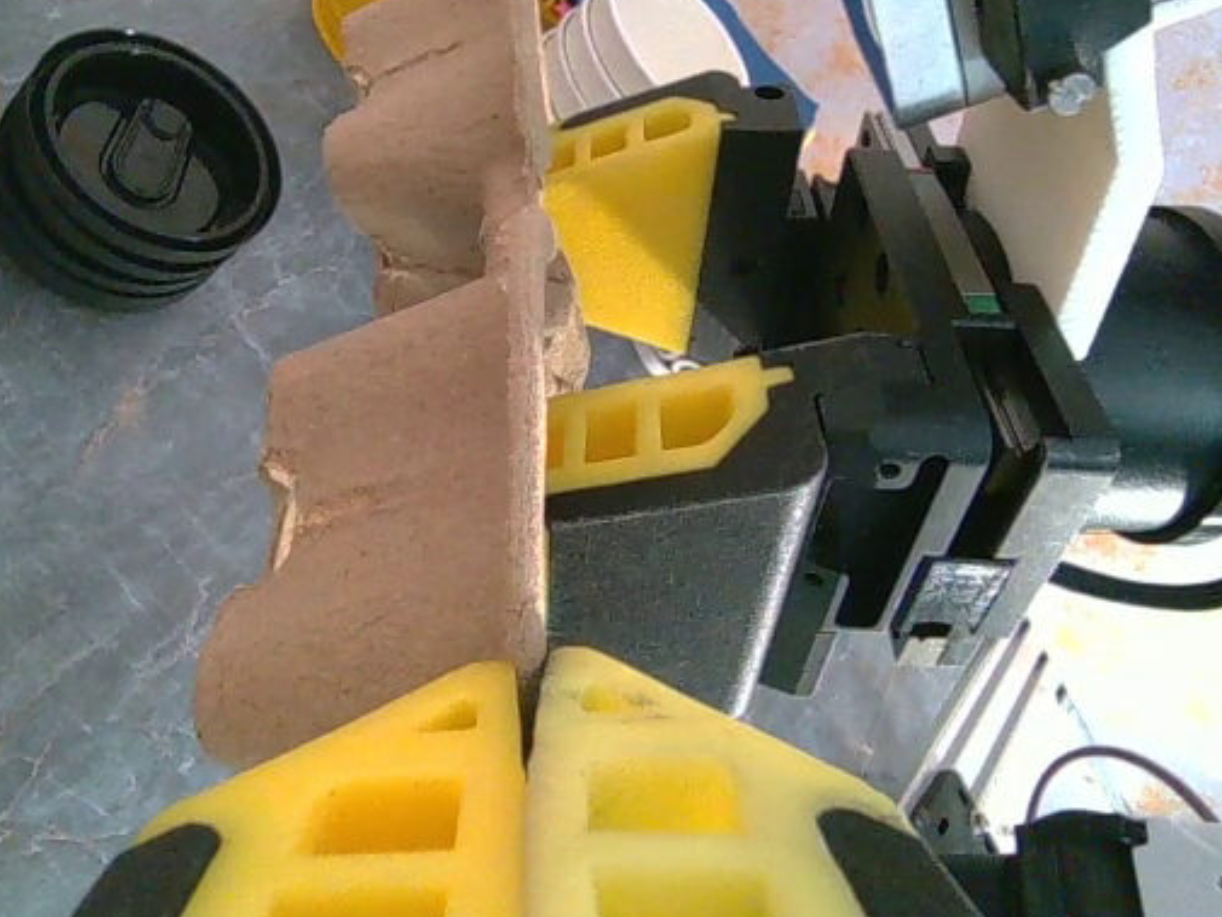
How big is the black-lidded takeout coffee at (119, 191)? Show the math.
Actual size ≈ 10.2 cm
Opposite edges: (52, 292), (206, 61)
Apparent size = √((206 - 52)² + (292 - 61)²) = 278 px
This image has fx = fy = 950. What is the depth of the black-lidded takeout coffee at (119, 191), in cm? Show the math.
Depth = focal length · actual size / apparent size = 950 · 10.2 / 278 = 34.9 cm
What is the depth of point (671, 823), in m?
0.071
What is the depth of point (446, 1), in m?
0.183
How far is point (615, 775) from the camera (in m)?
0.069
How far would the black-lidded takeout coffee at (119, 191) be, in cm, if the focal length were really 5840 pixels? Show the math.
Depth = focal length · actual size / apparent size = 5840 · 10.2 / 278 = 214.3 cm
